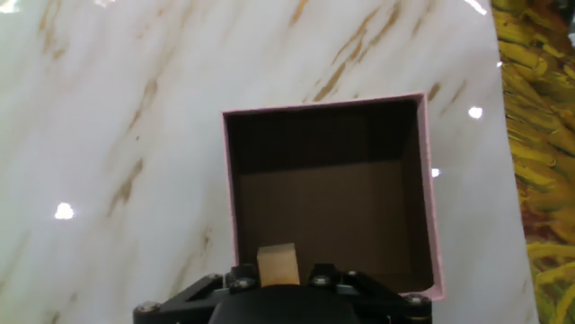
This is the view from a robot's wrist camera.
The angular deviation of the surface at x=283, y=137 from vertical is 89 degrees.
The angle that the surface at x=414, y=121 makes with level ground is 90 degrees.
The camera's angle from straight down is 1 degree.
